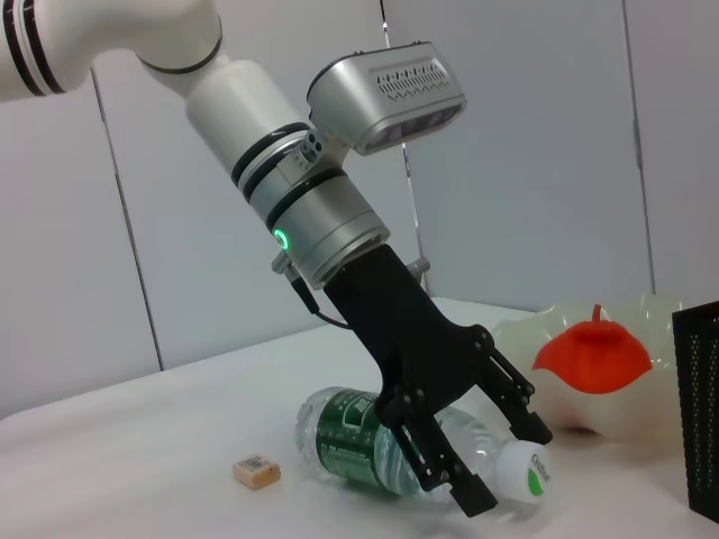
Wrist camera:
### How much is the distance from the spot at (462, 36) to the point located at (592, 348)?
About 49.8 centimeters, straight-line.

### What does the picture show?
A white and silver robot arm with a black gripper reaches down over a clear plastic bottle lying on a white table.

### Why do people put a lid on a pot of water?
A lid traps heat, so the water boils sooner.

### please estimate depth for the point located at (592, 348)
48.4 centimeters, roughly.

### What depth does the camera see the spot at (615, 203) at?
Depth: 70.1 centimeters.

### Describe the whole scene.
A robot arm comes in from the upper left, with its black gripper around a bottle lying on its side on a white surface. A small tan block lies near the bottle, and a pale wavy-edged bowl with a red item stands to the right beside a black mesh object. Pale wall panels with thin seams fill the background.

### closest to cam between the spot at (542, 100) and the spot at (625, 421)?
The spot at (625, 421) is nearer.

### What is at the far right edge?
A black mesh-like object

